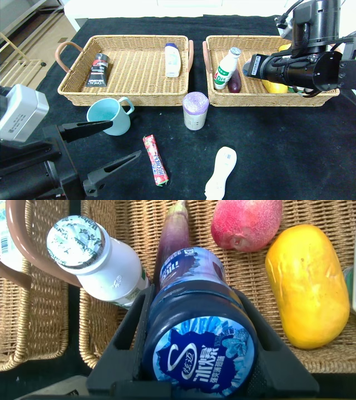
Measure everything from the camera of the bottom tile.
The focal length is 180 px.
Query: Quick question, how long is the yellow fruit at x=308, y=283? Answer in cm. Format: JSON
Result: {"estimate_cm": 11.5}
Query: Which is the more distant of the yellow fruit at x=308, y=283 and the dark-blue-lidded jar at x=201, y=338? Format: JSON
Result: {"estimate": "yellow fruit"}
